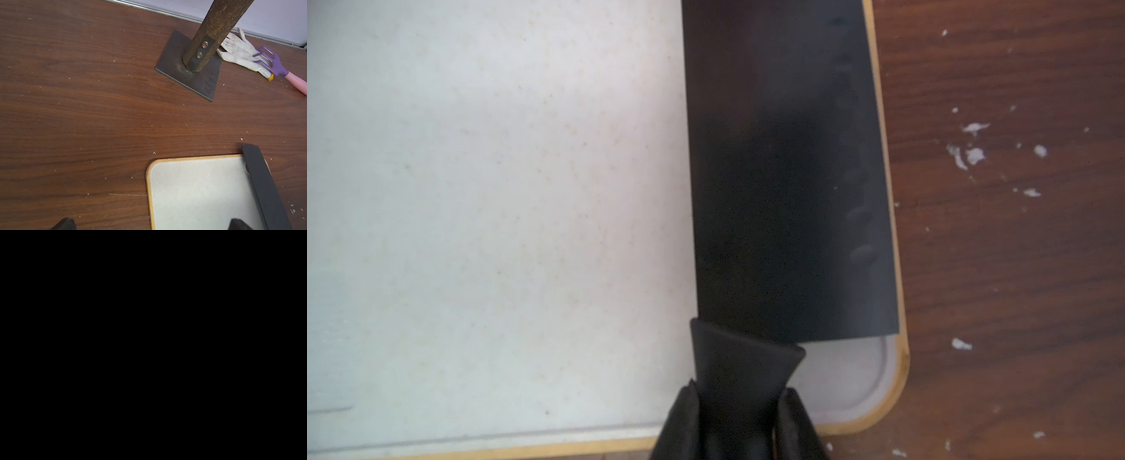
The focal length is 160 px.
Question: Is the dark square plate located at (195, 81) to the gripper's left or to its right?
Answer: right

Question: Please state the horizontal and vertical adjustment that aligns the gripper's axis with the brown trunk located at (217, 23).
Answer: right: 0.109 metres; up: 0.119 metres

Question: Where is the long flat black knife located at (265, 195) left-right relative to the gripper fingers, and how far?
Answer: right: 0.210 metres

